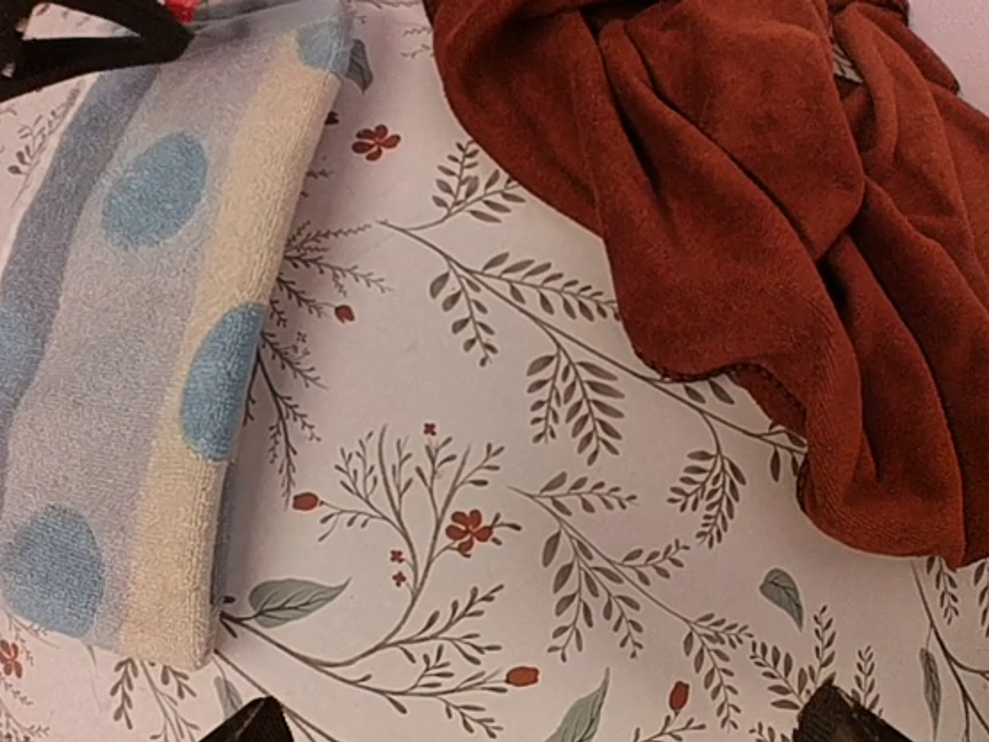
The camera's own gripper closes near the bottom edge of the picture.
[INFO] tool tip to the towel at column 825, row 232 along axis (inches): 5
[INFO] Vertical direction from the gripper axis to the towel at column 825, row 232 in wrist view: up
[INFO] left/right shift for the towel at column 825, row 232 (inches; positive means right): 4
